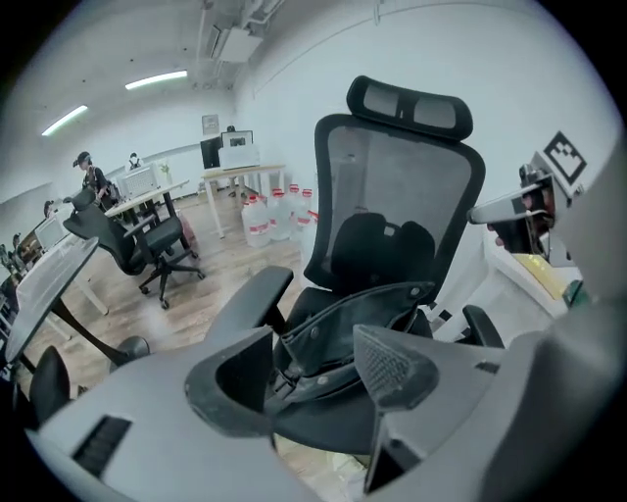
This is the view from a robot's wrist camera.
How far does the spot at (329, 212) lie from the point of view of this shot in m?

0.441

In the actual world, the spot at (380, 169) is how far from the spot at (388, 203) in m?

0.106

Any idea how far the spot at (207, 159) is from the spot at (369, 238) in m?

3.039

